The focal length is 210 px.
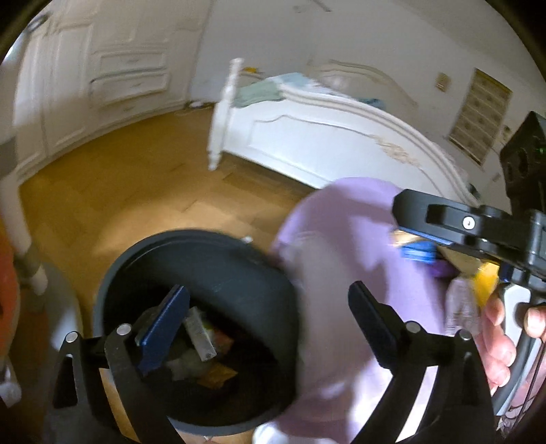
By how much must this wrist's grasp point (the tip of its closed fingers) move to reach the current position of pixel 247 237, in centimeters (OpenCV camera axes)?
(-9.0, 0.7, 80.9)

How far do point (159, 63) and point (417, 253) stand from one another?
2318 mm

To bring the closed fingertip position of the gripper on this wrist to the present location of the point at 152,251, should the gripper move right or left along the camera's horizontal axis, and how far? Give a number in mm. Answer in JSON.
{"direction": "left", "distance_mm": 160}

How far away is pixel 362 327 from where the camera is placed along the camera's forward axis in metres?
0.087

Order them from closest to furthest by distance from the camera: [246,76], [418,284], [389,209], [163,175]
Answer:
[418,284]
[389,209]
[163,175]
[246,76]

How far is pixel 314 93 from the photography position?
82.3 centimetres

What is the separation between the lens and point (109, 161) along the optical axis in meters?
1.048

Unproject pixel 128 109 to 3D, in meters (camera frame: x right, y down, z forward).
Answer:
(-1.254, -1.067, 1.367)

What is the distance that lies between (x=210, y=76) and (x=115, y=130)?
4.570 ft

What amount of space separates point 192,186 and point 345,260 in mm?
1058

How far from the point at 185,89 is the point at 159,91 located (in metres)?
0.448

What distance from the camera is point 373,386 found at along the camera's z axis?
10.3 centimetres

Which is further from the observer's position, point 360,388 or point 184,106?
point 184,106

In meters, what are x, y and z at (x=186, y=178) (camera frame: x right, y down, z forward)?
(-0.467, -0.283, 1.126)

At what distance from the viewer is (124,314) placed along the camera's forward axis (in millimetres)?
212

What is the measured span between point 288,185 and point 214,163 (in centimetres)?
49.6

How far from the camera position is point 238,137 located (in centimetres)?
111.5

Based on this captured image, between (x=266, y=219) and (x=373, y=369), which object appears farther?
(x=266, y=219)

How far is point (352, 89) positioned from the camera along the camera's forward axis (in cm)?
221.1

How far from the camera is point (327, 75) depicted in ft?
7.267

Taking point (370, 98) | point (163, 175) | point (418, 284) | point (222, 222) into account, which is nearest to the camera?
point (418, 284)

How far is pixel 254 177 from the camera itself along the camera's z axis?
4.338 feet

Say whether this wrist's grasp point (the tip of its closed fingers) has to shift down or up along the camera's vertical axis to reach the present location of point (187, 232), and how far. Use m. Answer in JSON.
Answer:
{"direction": "up", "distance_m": 0.029}

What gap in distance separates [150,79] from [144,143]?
0.765 m

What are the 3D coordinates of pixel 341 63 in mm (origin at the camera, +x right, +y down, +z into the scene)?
(980, -2205, 2041)

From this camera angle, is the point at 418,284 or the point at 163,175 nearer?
the point at 418,284

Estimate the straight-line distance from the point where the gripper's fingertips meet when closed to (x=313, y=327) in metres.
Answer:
0.048
